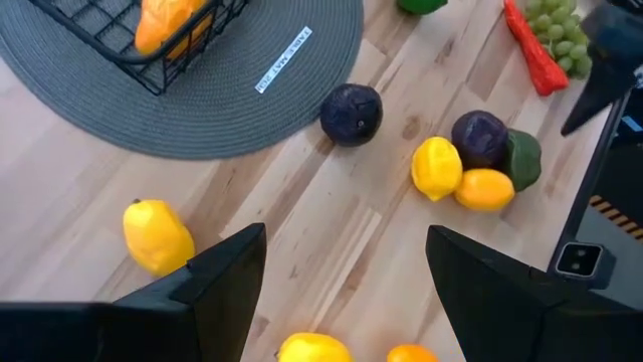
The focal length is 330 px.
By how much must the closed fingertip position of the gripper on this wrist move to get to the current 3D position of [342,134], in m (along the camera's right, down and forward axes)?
(0.008, -0.068, 0.212)

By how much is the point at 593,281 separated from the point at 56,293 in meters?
0.546

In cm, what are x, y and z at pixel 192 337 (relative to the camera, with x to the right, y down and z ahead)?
(-2.3, 2.7, 5.8)

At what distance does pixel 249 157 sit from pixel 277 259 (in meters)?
0.107

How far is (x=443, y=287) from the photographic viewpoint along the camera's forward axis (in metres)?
0.095

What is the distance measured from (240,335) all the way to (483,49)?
0.477 m

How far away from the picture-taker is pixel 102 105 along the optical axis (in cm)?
29.8

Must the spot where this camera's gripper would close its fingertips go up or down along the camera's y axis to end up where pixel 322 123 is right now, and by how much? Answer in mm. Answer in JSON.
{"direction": "up", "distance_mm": 80}

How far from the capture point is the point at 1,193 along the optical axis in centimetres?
26.9

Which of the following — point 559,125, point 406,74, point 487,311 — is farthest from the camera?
point 559,125

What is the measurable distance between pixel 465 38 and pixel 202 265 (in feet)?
1.529

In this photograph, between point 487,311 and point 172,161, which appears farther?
point 172,161

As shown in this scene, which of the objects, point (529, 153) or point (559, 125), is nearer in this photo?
point (529, 153)

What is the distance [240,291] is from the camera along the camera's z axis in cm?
8.1

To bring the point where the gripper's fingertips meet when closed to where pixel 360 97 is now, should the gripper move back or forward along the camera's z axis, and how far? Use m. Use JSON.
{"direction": "forward", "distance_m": 0.203}

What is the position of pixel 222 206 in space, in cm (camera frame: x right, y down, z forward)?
(-9.9, 2.2, 31.7)

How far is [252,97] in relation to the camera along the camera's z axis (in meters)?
0.337

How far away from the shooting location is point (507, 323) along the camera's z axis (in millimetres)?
68

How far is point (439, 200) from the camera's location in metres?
0.384

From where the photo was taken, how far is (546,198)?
1.407 ft

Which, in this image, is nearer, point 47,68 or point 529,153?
point 47,68

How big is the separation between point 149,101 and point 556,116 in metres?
0.515

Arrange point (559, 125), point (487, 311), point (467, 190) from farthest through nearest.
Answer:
1. point (559, 125)
2. point (467, 190)
3. point (487, 311)

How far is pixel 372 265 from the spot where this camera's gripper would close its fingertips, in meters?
0.254

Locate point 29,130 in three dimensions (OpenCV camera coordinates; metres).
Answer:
(-0.257, -0.047, 0.281)

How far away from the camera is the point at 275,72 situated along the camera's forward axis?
0.348 m

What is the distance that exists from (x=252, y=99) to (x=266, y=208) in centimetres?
11.4
